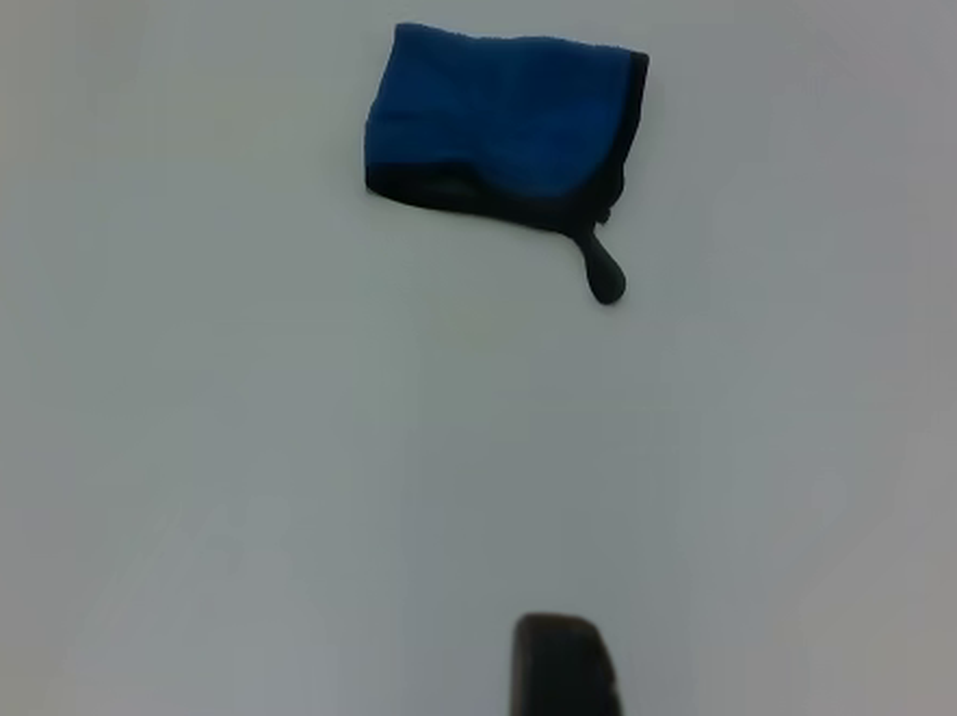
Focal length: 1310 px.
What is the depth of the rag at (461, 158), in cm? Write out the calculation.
Real size ≈ 11.5 cm
Edge pixels: (364, 148), (623, 175)
Apparent size = √((623 - 364)² + (175 - 148)²) = 260 px
Depth = focal length × real size / apparent size = 1310 × 11.5 / 260 = 57.9 cm
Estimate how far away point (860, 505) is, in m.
0.52
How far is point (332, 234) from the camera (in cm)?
58.4
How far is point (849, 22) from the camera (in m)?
0.65
